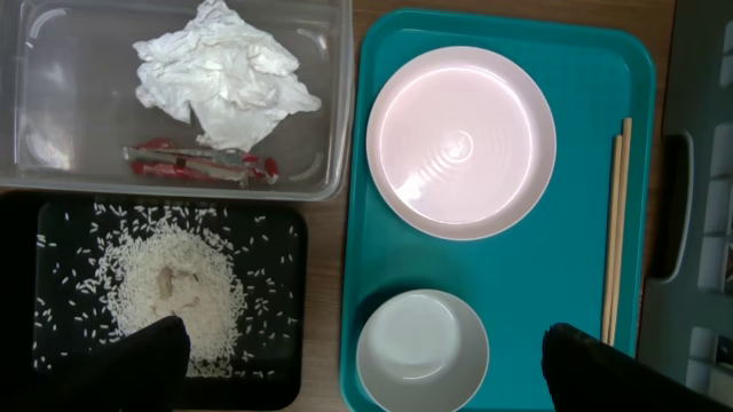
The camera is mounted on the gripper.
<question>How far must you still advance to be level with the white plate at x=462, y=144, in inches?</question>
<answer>11.7 in along the approach axis.</answer>
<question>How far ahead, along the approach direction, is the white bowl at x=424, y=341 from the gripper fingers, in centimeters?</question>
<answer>Looks like 20.7 cm.</answer>
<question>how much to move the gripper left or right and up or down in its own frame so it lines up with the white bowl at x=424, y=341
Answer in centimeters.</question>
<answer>Aligning the claw with the white bowl at x=424, y=341 in gripper coordinates takes 5.8 cm right and 21.6 cm down.</answer>
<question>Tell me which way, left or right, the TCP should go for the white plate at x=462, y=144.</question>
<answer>From what I can see, right.</answer>
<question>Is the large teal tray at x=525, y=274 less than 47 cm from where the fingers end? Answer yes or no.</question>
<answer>yes</answer>
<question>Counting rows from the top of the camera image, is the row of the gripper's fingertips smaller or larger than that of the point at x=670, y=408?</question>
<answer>The row number is smaller for the gripper's fingertips.</answer>
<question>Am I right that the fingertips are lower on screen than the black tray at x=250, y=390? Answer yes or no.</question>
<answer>No.</answer>
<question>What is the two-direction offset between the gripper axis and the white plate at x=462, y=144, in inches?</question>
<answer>To center the white plate at x=462, y=144 on the tool axis, the gripper moves 3.8 in right and 1.5 in down.</answer>
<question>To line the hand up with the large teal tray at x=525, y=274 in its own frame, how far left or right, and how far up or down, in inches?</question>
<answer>Move the gripper 6.5 in right and 6.3 in down.</answer>
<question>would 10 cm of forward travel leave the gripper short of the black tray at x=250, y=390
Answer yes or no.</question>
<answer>yes</answer>
